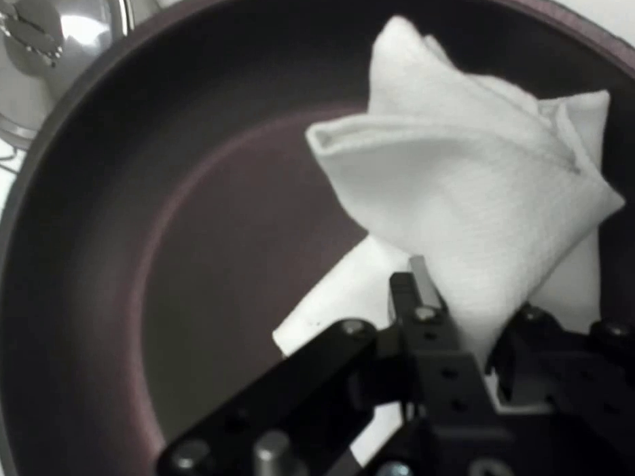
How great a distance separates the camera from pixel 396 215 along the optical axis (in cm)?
15.7

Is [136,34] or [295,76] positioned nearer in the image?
[136,34]

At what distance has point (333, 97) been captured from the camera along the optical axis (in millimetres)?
223

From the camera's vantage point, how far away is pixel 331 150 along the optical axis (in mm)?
149

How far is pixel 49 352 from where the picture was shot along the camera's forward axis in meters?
0.259

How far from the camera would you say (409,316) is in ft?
0.400

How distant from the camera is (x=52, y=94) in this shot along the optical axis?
23.7 centimetres

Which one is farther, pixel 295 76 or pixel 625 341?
pixel 295 76

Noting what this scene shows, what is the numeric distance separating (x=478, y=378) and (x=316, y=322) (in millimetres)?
99

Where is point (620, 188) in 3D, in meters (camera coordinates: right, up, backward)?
(0.109, 0.018, -0.172)

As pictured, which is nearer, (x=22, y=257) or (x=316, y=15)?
(x=316, y=15)

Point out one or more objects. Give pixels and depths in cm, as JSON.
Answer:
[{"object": "white cloth", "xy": [463, 182], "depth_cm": 13.6}]

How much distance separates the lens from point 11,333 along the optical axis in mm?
246

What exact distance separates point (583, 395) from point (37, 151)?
0.720ft

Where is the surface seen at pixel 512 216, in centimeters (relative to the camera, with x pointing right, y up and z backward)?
(5.2, 0.6, -12.9)

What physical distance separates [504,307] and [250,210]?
0.481 feet

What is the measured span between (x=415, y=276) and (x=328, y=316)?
0.050 metres

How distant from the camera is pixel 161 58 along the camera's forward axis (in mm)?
205
